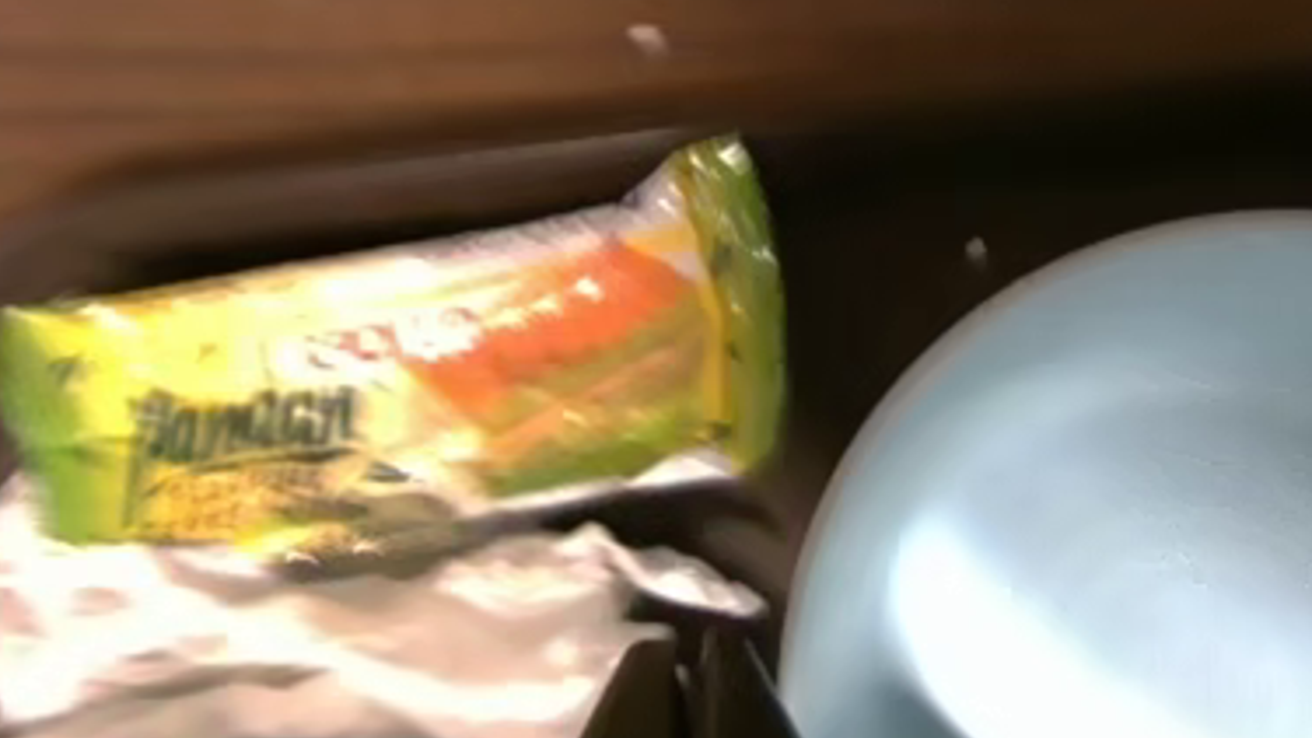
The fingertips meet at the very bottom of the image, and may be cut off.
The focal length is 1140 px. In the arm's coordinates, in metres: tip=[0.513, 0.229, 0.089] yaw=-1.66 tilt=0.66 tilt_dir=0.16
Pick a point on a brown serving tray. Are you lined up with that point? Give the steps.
Brown serving tray: pixel (942, 197)
Spot straight below the gripper: (773, 647)
Offset right in the image: about 0.031 m
Offset up in the image: about 0.074 m
Image right, in the arm's axes = (cos(yaw), sin(yaw)) = (cos(-1.66), sin(-1.66)) = (-0.089, -0.996)
Image up, in the arm's axes = (-sin(yaw), cos(yaw)) = (0.996, -0.089)
Move = offset right * image right + offset up * image up = 0.031 * (-0.089, -0.996) + 0.074 * (0.996, -0.089) = (0.071, -0.037) m
Goal = tip + move = (0.513, 0.229) + (0.071, -0.037) = (0.584, 0.192) m
Length of the move = sqrt(0.071^2 + (-0.037)^2) = 0.080 m
Lined up (within 0.02 m)? 0.080 >= 0.02, so no
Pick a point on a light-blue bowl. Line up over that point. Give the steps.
Light-blue bowl: pixel (1292, 620)
Spot straight below the gripper: (773, 647)
Offset right in the image: about 0.077 m
Offset up in the image: about 0.005 m
Image right, in the arm's axes = (cos(yaw), sin(yaw)) = (cos(-1.66), sin(-1.66)) = (-0.089, -0.996)
Image up, in the arm's axes = (-sin(yaw), cos(yaw)) = (0.996, -0.089)
Move = offset right * image right + offset up * image up = 0.077 * (-0.089, -0.996) + 0.005 * (0.996, -0.089) = (-0.002, -0.077) m
Goal = tip + move = (0.513, 0.229) + (-0.002, -0.077) = (0.511, 0.152) m
Length of the move = sqrt((-0.002)^2 + (-0.077)^2) = 0.077 m
Already lined up (within 0.02 m)? 0.077 >= 0.02, so no
